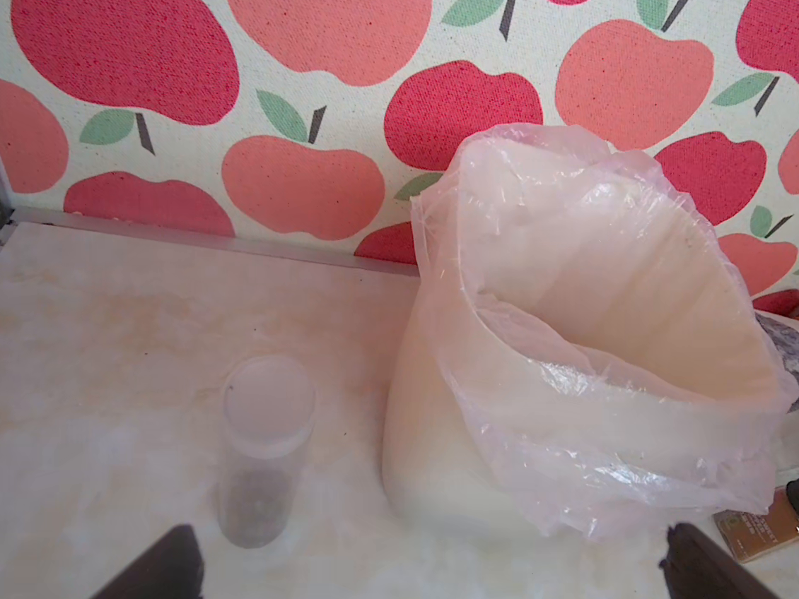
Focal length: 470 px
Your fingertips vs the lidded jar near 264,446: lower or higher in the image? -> lower
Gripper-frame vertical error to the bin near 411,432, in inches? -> 6.6 down
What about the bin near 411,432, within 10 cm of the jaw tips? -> nope
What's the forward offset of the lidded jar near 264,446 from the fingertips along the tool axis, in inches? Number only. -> 5.1
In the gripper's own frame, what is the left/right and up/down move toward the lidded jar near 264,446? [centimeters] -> 9.2 to the left, 10.7 down
